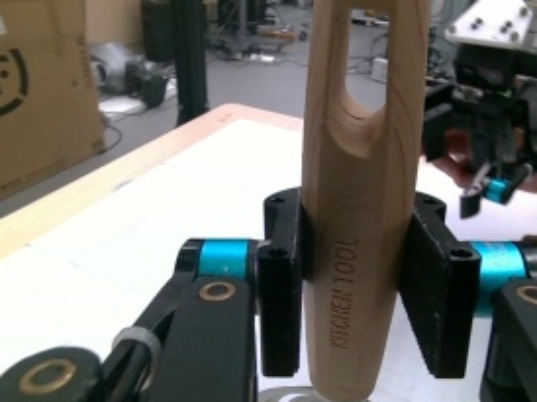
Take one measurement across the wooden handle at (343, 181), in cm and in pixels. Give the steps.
Actual size ≈ 2.3 cm
Edges: (302, 179), (413, 187)
Size in pixels = √((413 − 302)² + (187 − 179)²) = 111 px
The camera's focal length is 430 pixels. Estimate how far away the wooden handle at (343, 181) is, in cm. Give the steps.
Depth = focal length × actual size / size in pixels = 430 × 2.3 / 111 = 8.9 cm
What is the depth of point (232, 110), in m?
0.799
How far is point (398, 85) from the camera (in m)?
0.078
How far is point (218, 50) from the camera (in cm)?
353.1
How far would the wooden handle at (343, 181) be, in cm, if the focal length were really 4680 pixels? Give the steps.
Depth = focal length × actual size / size in pixels = 4680 × 2.3 / 111 = 97.0 cm
